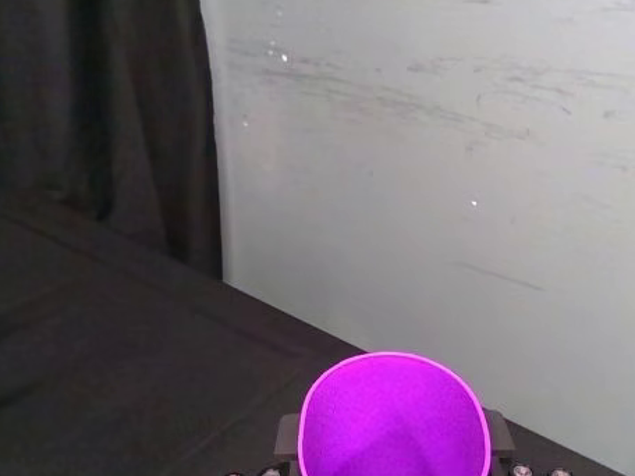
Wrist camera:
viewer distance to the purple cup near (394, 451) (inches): 7
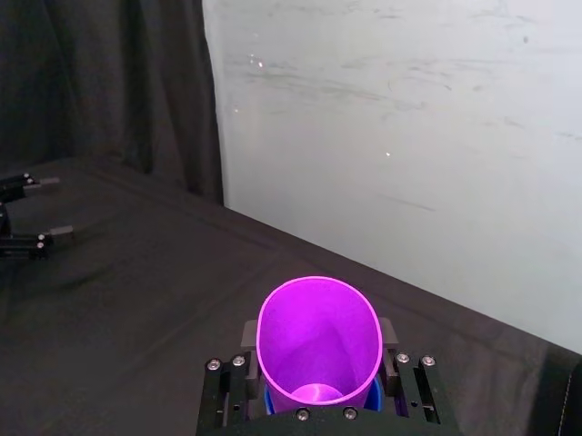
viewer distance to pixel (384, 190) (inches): 28
